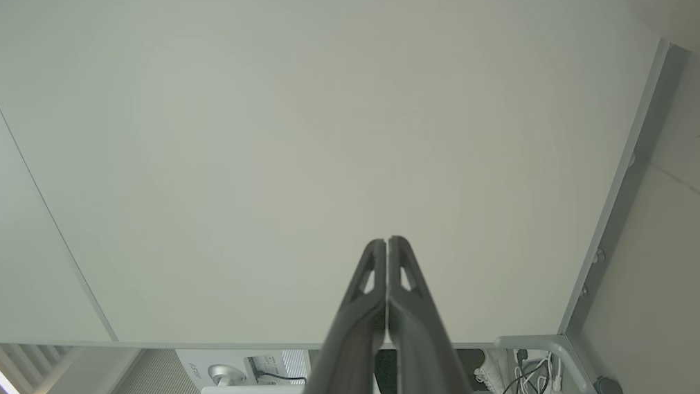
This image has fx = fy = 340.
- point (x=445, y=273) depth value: 767mm.
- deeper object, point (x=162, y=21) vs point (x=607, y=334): Point (x=607, y=334).
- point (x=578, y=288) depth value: 761mm.
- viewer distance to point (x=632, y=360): 654mm.
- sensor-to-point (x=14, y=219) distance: 775mm.
